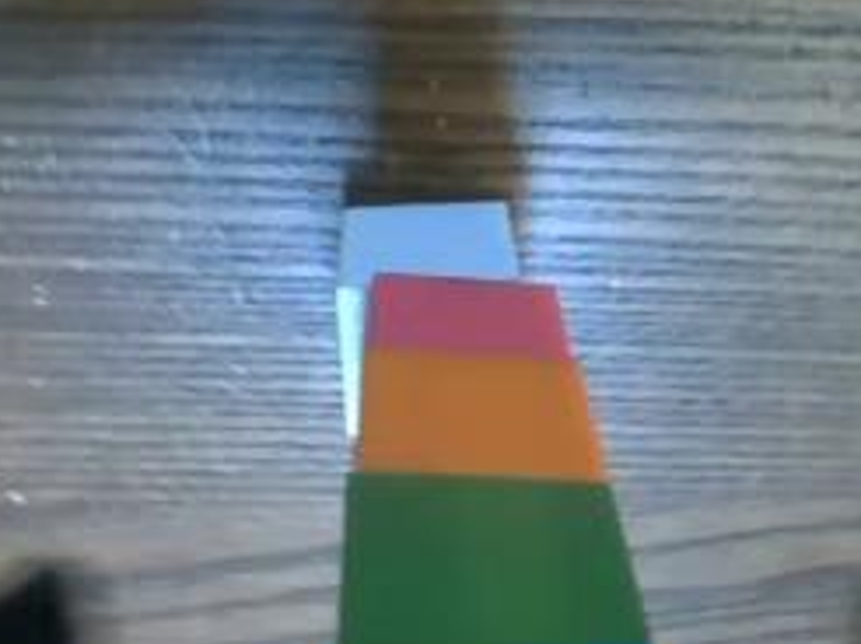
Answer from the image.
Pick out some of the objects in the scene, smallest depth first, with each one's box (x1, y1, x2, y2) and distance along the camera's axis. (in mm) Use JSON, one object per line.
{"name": "orange block", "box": [357, 346, 606, 480], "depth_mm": 113}
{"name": "pink block", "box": [368, 273, 574, 360], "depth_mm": 133}
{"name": "light blue block", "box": [336, 203, 518, 438], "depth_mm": 173}

